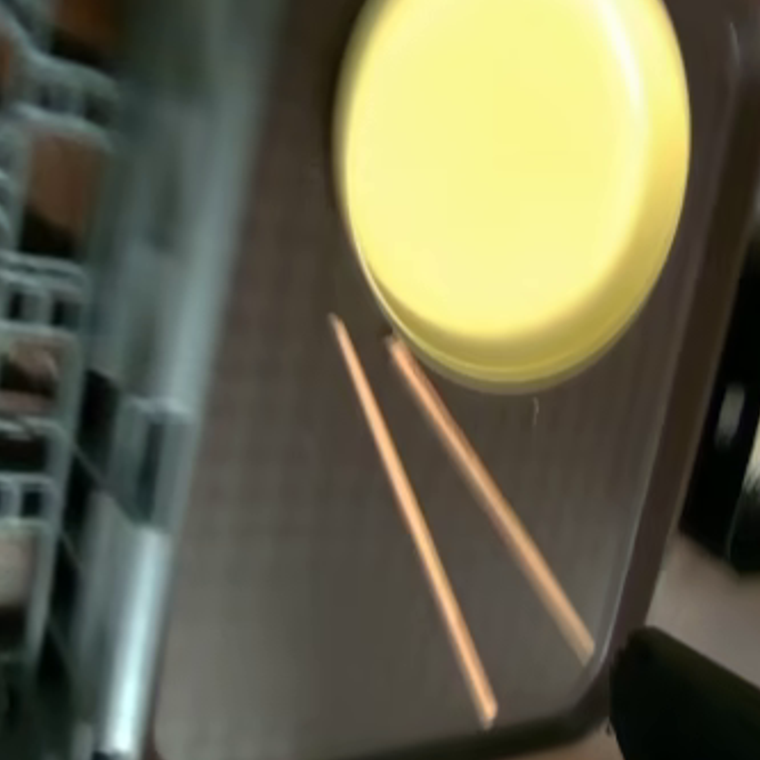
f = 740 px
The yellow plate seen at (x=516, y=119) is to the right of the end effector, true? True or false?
True.
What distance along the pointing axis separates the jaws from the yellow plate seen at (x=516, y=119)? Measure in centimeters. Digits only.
27.3
